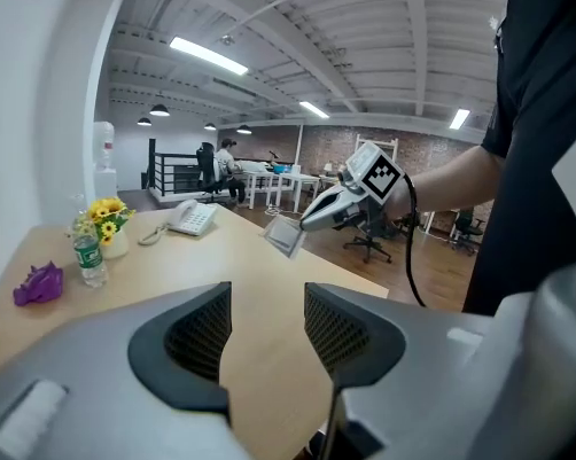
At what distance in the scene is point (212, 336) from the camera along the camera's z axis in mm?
76

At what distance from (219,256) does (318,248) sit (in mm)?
1992

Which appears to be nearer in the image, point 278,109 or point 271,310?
point 271,310

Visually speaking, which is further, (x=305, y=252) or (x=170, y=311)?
(x=305, y=252)

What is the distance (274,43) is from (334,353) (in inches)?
113.18

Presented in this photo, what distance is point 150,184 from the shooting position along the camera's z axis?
3.242 meters

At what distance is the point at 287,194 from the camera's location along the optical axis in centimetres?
495.8

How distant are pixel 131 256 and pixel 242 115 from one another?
20.013 feet

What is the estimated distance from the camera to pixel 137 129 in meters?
3.508

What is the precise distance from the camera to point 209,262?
0.513 metres

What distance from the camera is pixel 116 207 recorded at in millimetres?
369

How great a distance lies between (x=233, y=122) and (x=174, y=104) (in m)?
2.065

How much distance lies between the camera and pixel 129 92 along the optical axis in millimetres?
2747

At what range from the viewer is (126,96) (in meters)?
2.787

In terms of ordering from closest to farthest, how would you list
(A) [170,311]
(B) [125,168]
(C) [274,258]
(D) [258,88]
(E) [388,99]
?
1. (A) [170,311]
2. (C) [274,258]
3. (E) [388,99]
4. (D) [258,88]
5. (B) [125,168]

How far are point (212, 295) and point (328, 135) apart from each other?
5.675 m

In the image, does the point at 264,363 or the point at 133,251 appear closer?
the point at 264,363

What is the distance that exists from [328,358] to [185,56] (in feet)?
12.971

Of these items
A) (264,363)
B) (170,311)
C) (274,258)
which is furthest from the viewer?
(274,258)

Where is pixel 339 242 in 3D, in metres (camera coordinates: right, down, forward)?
(0.789, 0.203, 2.692)

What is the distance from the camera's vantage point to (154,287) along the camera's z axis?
358 millimetres

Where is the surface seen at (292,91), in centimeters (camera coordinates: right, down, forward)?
(20.3, -358.1, 365.8)

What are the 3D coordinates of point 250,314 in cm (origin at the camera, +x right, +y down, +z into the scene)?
(-8.0, 19.5, 37.6)
